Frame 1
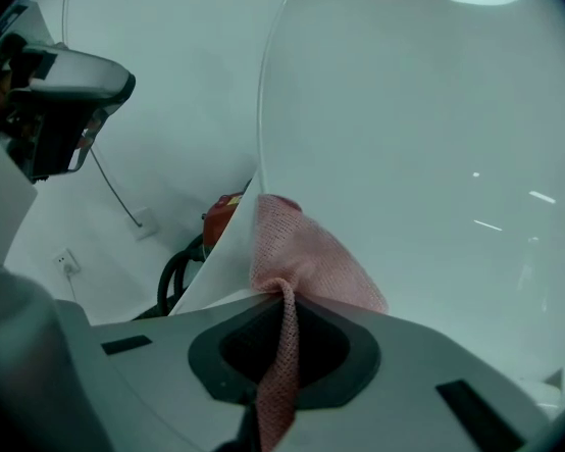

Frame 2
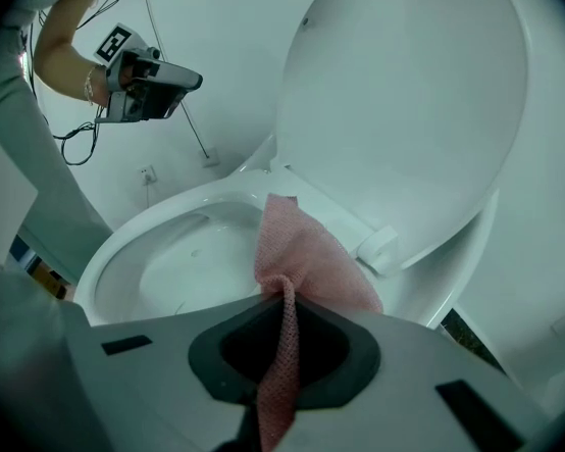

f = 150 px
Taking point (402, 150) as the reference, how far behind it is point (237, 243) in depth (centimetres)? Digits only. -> 24.0
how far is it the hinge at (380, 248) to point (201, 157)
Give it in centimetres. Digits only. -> 84.9
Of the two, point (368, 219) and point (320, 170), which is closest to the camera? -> point (368, 219)
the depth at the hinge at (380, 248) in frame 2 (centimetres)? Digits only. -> 12.5
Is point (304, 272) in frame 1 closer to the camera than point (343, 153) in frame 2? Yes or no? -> Yes
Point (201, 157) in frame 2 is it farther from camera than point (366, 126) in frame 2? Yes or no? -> Yes
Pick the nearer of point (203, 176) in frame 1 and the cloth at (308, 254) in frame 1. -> cloth at (308, 254) in frame 1
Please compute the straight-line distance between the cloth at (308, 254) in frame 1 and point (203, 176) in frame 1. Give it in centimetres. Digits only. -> 57.9
